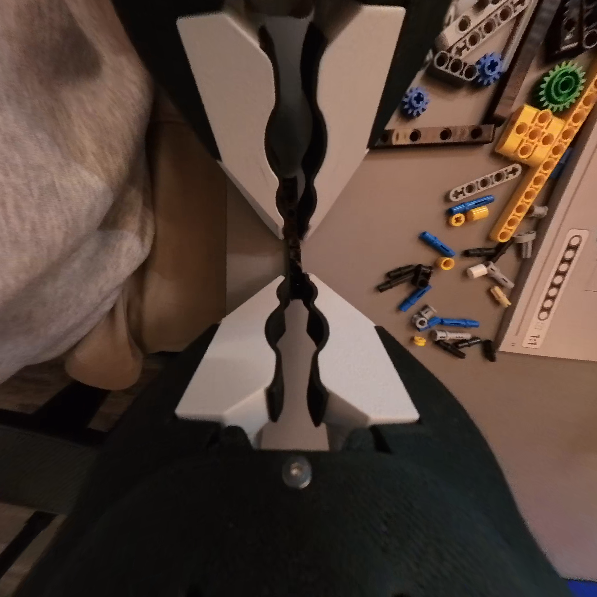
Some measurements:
| the green gear at pixel column 563, row 85 or the instruction booklet at pixel column 555, row 290 farther away | the instruction booklet |
| proximity winner the long yellow beam at pixel column 542, row 168 vs the spot at column 128, row 346 | the long yellow beam at pixel column 542, row 168 |
| depth order the spot at column 367, row 522 vs the spot at column 57, row 183 - farther | the spot at column 57, row 183 |
